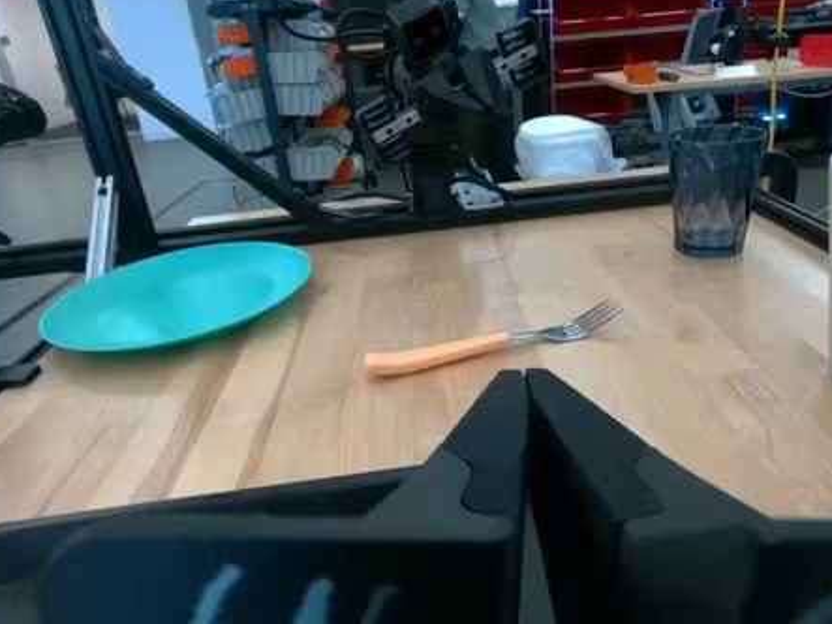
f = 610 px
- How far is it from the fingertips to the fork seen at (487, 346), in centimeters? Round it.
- 34 centimeters
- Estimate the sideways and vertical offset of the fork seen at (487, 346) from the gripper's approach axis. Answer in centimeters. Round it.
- right 1 centimeter and down 14 centimeters
